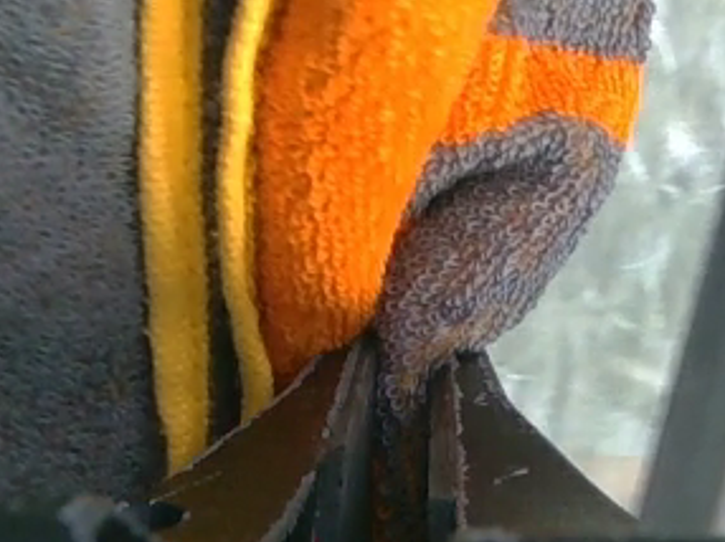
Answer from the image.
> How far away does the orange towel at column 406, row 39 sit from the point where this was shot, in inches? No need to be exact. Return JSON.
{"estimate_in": 4}
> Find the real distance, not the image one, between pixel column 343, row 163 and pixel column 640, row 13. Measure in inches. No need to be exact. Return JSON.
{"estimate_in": 2}
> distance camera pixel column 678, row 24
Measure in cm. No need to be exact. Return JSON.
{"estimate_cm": 25}
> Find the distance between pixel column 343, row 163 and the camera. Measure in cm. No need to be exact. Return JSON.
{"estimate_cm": 11}
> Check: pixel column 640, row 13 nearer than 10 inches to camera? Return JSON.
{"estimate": true}
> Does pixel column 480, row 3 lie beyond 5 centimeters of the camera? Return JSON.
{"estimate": true}
